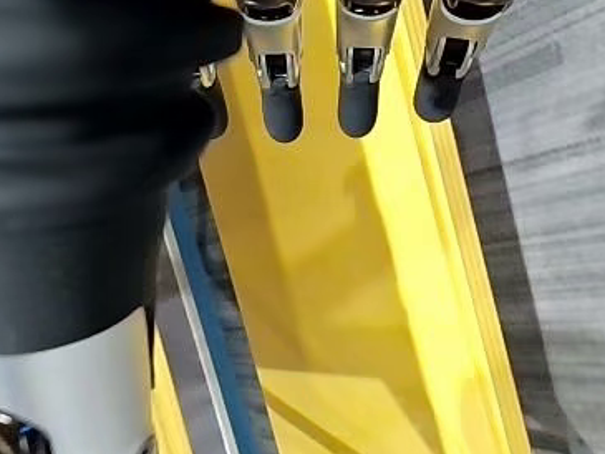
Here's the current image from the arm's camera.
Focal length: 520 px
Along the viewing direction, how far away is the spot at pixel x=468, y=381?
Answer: 45.3 cm
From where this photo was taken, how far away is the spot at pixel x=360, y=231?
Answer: 51.7 cm
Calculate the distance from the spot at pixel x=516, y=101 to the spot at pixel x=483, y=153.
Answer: 6.6 cm
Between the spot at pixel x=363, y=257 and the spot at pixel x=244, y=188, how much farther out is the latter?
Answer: 17.8 cm
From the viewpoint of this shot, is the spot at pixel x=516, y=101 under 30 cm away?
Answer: No
